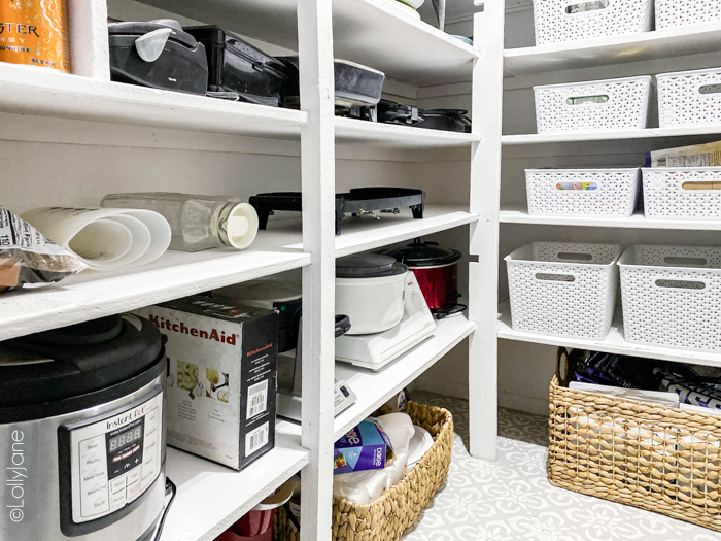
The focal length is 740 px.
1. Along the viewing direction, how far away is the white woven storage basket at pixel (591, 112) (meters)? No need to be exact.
1.74 m.
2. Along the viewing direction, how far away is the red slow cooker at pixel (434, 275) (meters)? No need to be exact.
1.96 m.
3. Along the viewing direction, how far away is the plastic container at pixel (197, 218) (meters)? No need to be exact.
1.23 m.
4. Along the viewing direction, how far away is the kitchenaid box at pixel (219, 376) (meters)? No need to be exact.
1.17 m.
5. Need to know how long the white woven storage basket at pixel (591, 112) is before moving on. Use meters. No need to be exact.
0.27 m.
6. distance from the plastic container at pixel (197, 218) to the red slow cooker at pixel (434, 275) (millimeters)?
870 mm.
